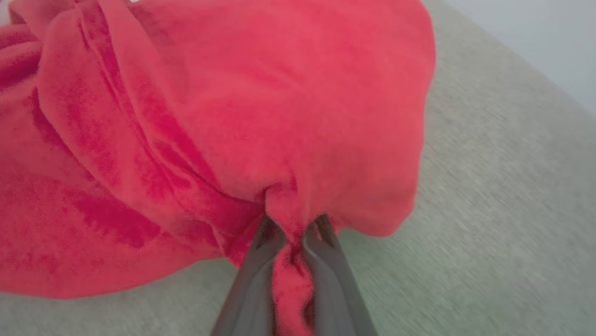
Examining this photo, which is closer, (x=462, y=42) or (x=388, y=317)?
(x=388, y=317)

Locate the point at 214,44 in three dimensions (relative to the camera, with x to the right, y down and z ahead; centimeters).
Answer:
(-3.5, -5.2, 11.6)

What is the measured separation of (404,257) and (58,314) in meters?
0.170

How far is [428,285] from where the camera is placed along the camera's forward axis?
14.4 cm

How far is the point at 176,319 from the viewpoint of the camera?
0.432 feet

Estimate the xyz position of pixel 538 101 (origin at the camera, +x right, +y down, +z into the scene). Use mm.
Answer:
(178, -49, 208)

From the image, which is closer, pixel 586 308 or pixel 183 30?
pixel 183 30

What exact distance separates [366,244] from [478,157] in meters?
0.092

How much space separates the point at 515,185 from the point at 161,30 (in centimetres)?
21.2

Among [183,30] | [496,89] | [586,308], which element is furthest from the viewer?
[496,89]

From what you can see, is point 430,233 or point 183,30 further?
point 430,233

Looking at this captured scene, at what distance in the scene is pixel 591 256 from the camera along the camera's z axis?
0.164m

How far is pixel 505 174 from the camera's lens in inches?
6.83

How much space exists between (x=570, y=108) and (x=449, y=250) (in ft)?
0.555

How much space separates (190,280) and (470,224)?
149mm

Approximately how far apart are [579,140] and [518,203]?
0.293 ft

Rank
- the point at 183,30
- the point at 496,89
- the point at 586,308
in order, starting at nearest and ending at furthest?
1. the point at 183,30
2. the point at 586,308
3. the point at 496,89

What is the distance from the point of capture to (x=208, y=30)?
12.0cm

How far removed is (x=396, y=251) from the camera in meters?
0.147

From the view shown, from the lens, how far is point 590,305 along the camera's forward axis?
0.153 metres

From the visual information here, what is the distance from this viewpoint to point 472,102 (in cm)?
19.2

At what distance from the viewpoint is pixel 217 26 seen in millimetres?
120

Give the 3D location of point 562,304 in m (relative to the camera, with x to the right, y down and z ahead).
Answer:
(0.139, 0.072, 0.151)
